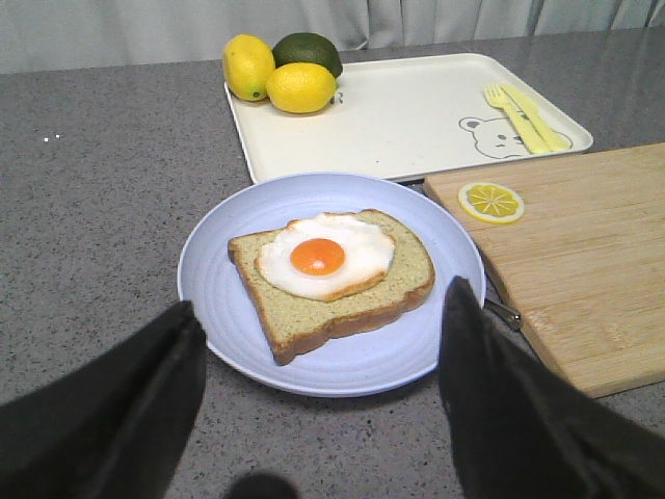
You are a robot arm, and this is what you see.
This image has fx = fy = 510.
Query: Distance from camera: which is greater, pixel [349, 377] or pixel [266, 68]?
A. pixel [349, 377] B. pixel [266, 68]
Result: B
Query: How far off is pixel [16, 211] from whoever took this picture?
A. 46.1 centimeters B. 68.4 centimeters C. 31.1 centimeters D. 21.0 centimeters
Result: A
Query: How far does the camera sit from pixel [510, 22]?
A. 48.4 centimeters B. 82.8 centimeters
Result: B
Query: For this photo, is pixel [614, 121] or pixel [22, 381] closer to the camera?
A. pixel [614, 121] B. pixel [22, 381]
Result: B
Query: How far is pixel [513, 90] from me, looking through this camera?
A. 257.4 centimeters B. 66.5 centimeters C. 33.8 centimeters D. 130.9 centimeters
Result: B
